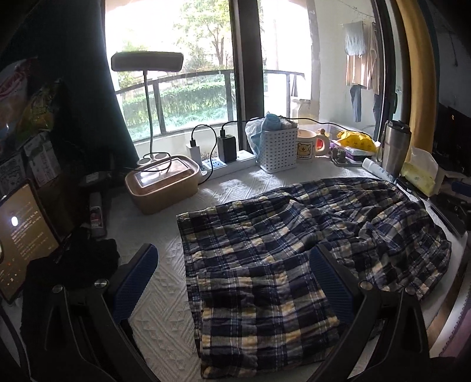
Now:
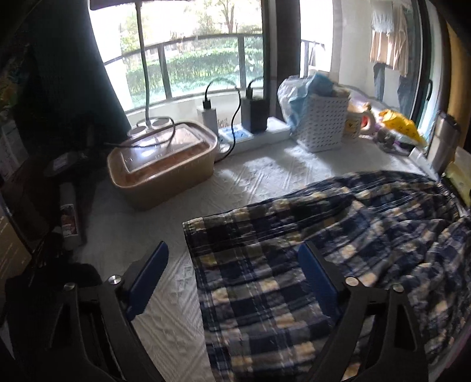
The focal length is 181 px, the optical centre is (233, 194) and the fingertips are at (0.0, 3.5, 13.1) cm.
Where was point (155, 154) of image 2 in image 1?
[158, 177]
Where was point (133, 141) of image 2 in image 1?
[142, 168]
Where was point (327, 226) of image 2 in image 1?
[269, 217]
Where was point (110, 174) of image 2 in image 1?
[128, 188]
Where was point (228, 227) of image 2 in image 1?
[203, 217]
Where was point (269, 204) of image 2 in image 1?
[230, 204]
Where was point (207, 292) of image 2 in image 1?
[190, 255]
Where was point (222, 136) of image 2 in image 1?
[204, 165]
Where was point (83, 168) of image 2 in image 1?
[108, 182]
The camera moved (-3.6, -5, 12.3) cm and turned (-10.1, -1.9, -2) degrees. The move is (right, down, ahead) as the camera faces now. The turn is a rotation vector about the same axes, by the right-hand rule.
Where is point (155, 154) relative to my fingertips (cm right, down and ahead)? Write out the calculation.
Same point in image 1: (158, 177)
Lens distortion: too large to triangulate
Estimated depth ≈ 22.9 cm
Right of the camera ≈ -10.7 cm
Down from the camera ≈ -5.5 cm
From the fingertips = (right, down, depth) - fingertips = (-10.7, -5.5, 22.9) - (0.0, 3.5, 13.1) = (-10.7, -9.0, 9.8) cm
If I closed now, would that point be between the fingertips? no
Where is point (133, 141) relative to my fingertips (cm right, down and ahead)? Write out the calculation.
Same point in image 1: (142, 168)
Lens distortion: too large to triangulate
Estimated depth ≈ 24.9 cm
Right of the camera ≈ -16.0 cm
Down from the camera ≈ -8.5 cm
From the fingertips = (right, down, depth) - fingertips = (-16.0, -8.5, 24.9) - (0.0, 3.5, 13.1) = (-16.0, -12.0, 11.8) cm
If I closed now, would that point be between the fingertips? no
